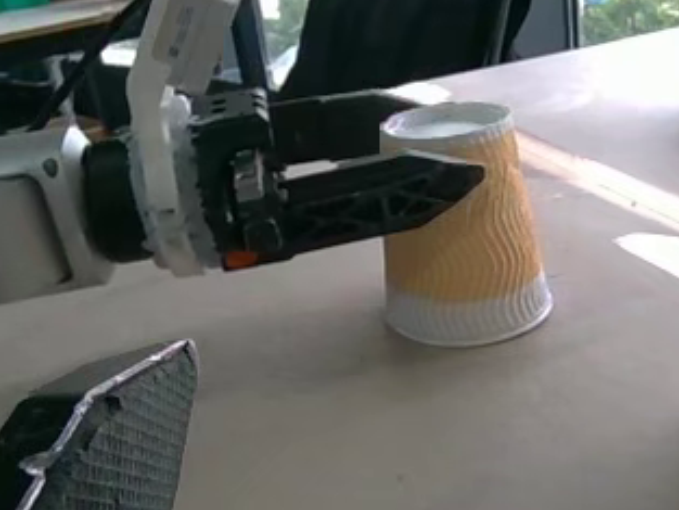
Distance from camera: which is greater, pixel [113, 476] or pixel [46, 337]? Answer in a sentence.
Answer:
Of pixel [113, 476] and pixel [46, 337], the one with the larger depth is pixel [46, 337].
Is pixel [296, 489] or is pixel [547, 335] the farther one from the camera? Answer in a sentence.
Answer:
Of the pair pixel [296, 489] and pixel [547, 335], the one farther out is pixel [547, 335].
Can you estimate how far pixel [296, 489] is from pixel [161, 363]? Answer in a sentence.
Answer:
Measured in 3D, the distance from pixel [161, 363] to pixel [296, 489] is 193 mm.
